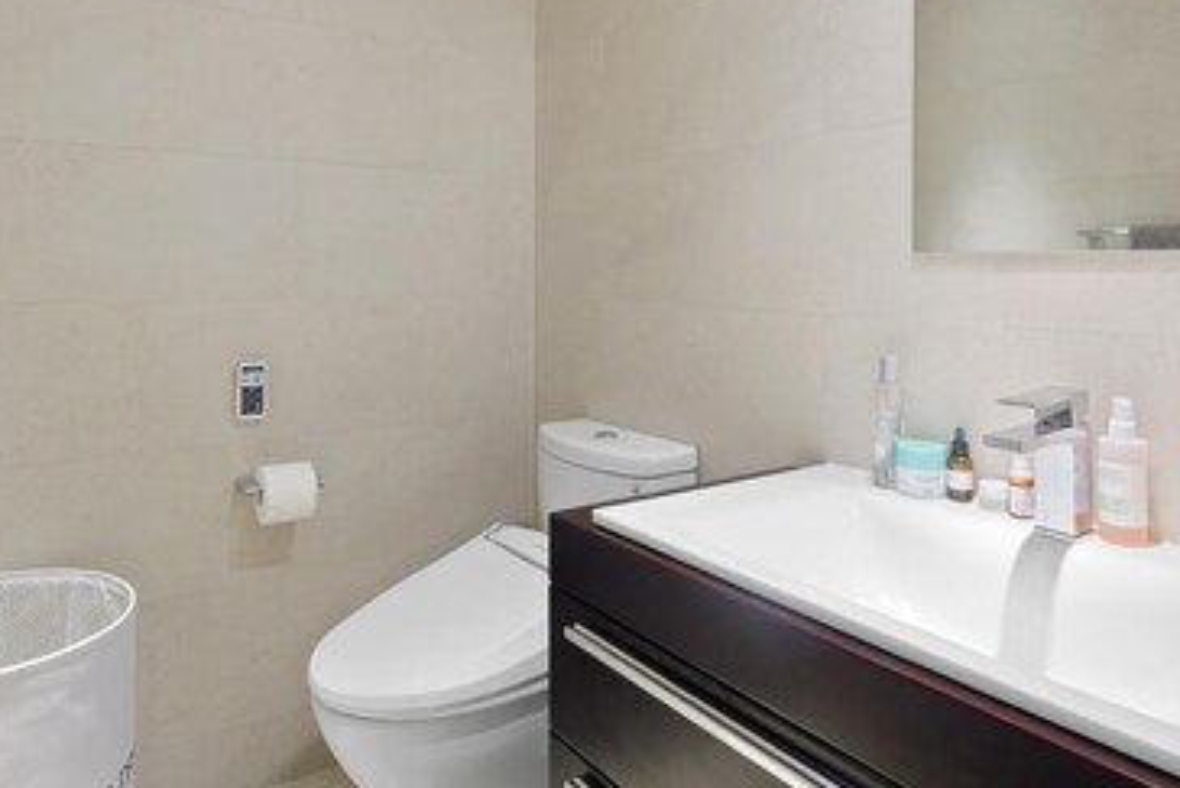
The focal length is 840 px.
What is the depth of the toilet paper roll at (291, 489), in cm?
173.0
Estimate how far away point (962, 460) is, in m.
1.172
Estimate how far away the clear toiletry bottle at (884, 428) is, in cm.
125.2
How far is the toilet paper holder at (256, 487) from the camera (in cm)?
176.5
